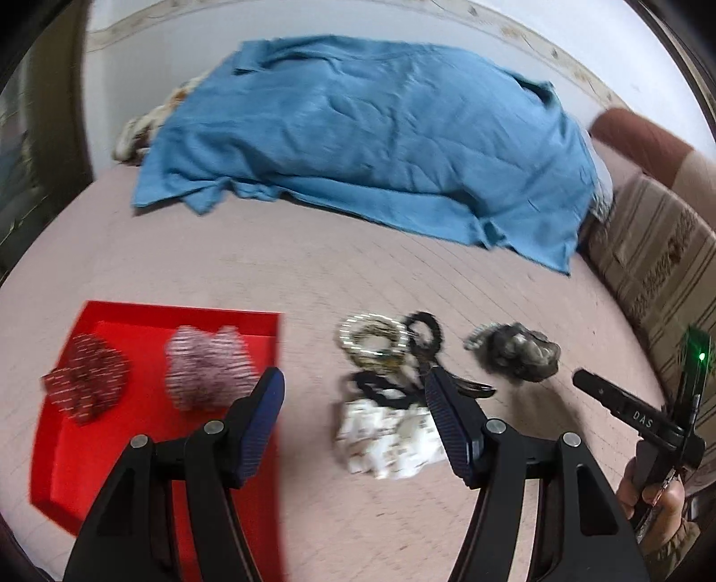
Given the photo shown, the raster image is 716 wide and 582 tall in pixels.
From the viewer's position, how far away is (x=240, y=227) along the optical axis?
380 mm

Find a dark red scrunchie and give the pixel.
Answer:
[87, 381]

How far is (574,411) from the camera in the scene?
25.0 cm

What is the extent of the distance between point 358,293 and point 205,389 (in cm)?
20.4

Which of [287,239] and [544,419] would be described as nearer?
[544,419]

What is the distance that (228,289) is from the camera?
0.295 meters

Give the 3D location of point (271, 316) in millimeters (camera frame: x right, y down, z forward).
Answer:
(-77, 15, 242)

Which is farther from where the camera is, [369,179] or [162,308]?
[369,179]

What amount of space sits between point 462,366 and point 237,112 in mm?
568

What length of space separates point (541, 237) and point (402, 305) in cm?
41.5

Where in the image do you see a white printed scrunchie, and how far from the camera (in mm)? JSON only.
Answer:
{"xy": [387, 441], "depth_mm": 178}

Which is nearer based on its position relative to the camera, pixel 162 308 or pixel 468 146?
pixel 162 308

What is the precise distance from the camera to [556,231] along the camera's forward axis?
1.578 feet

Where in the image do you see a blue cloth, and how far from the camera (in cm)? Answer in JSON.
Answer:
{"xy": [372, 134], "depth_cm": 40.1}

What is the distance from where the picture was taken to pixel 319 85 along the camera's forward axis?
42.1cm

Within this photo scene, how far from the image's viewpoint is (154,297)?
0.261 meters

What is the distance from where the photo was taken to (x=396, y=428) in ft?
0.633

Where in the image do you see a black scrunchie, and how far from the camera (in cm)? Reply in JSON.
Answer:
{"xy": [425, 334], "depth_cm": 30.6}

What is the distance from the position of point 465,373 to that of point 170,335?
1.029 ft

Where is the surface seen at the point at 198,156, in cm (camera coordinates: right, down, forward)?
(-29.0, -26.6, 39.6)

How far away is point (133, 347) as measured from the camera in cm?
20.9
